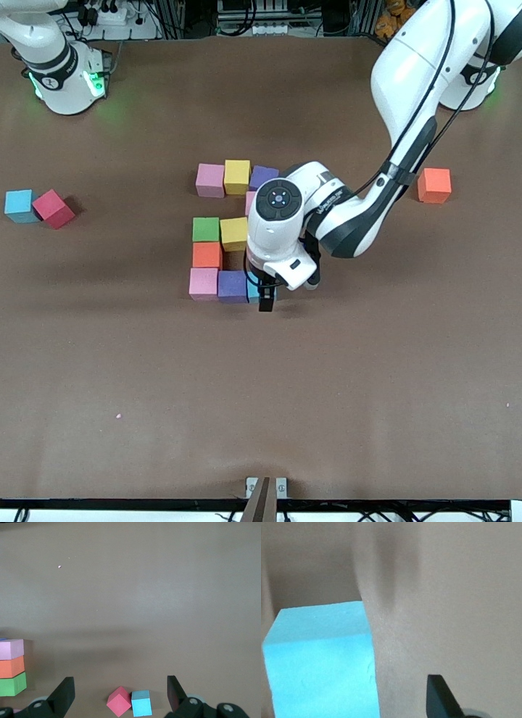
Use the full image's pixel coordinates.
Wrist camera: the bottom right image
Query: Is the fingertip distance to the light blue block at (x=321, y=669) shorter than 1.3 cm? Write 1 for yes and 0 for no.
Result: 0
